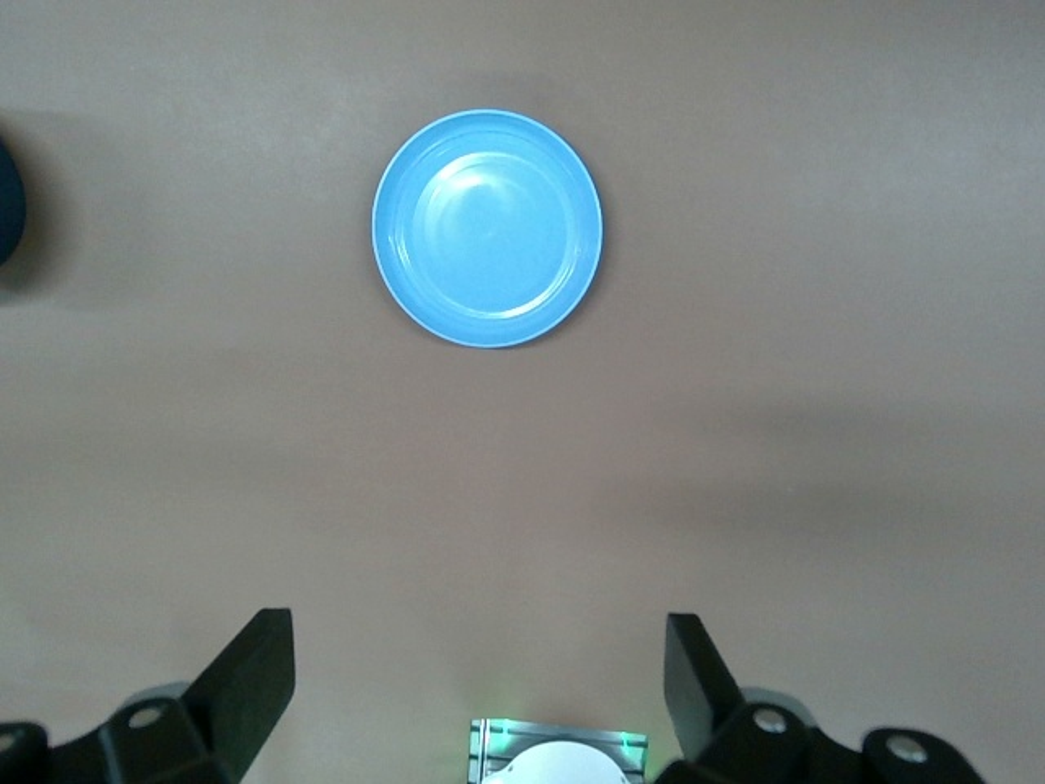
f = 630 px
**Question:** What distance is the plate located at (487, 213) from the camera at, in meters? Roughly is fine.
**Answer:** Around 0.55 m.

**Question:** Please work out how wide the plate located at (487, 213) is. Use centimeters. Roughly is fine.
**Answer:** Around 20 cm across.

